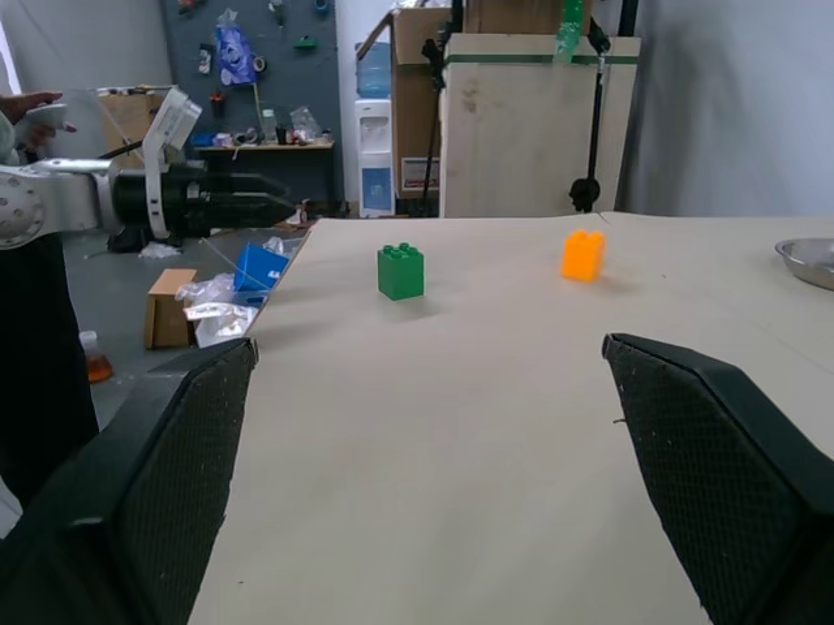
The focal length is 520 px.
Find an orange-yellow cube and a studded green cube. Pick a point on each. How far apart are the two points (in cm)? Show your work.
Orange-yellow cube: at (583, 259), depth ≈ 52.0 cm
Studded green cube: at (400, 266), depth ≈ 46.2 cm
Difference across the image ≈ 18.4 cm
Depth difference = 52.0 − 46.2 = 5.8 cm
Straight-line distance = √(difference across the image² + depth difference²) = √(18.4² + 5.8²) = 19.3 cm
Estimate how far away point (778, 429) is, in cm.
6.5
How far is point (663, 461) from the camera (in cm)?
8.2
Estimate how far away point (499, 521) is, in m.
0.244
